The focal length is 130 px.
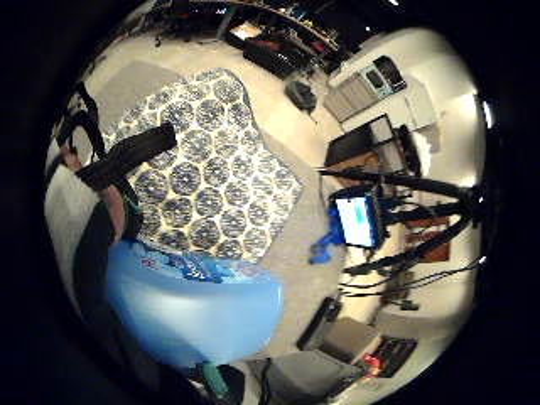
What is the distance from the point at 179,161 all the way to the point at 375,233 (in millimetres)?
335

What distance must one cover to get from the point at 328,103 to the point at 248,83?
114.4cm

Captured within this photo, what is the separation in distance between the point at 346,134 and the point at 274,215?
133.3cm

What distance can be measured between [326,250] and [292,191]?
15.1 cm

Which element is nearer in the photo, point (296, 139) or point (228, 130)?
point (228, 130)

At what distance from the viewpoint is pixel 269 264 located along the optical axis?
0.189 meters

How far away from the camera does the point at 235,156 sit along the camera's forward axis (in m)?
0.174

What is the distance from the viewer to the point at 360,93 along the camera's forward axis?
3.552 ft

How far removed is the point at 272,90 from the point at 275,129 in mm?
519

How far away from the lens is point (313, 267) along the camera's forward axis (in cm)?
23.4

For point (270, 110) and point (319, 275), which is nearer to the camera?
point (319, 275)

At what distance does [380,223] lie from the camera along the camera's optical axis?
0.198 metres

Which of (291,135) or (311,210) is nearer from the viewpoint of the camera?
(311,210)

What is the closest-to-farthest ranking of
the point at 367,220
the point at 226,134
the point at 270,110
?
the point at 226,134 < the point at 367,220 < the point at 270,110

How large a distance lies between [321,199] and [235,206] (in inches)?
7.39

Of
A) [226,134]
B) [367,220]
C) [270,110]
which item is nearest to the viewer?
[226,134]

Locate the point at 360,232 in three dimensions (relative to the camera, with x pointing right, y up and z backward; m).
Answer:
(0.183, -0.078, -0.231)

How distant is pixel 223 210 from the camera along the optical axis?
161 mm

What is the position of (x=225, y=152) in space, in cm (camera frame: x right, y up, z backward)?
(-6.6, 5.7, -16.1)

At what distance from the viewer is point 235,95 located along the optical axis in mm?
136

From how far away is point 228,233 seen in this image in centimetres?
16.0

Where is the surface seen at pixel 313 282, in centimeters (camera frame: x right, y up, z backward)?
(8.2, -18.4, -22.7)

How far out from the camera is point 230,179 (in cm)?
17.2
